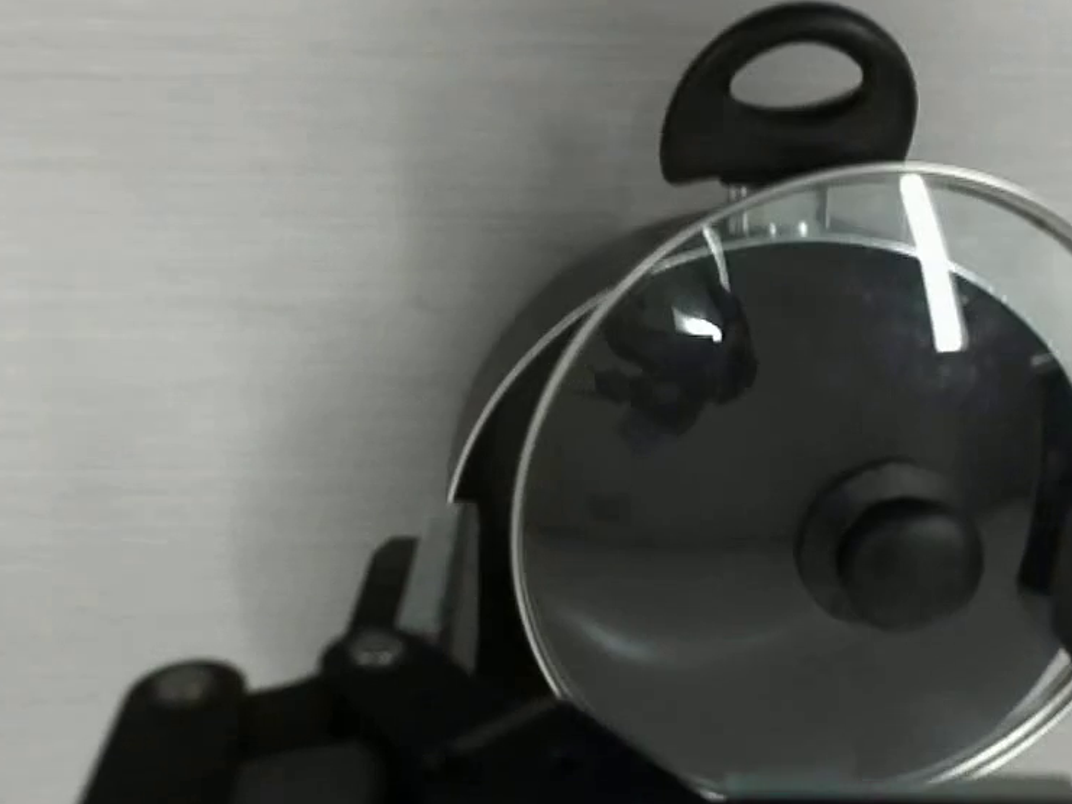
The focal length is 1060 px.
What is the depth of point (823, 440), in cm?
36.2
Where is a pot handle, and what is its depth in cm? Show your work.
Pixel: (751, 145)
Endpoints: (666, 113), (912, 69)
Span in the image = √((912 − 666)² + (113 − 69)²) = 250 px
Real span ≈ 8.5 cm
Depth = focal length × real span / span in the image = 1060 × 8.5 / 250 = 36.0 cm
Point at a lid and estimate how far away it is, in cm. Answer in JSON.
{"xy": [860, 381], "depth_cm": 35.9}
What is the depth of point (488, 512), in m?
0.374
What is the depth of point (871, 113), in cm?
37.0
